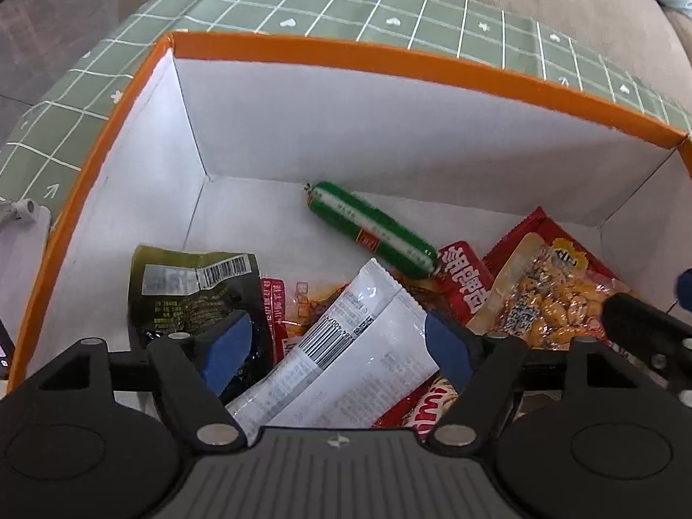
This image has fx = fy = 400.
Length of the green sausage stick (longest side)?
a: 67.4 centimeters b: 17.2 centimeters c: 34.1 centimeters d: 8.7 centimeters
d

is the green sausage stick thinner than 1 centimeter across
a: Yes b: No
b

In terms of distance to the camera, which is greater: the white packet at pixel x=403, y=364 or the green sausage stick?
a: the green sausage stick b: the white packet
a

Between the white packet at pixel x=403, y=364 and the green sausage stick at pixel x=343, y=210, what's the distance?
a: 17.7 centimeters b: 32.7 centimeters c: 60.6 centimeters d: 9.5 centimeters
d

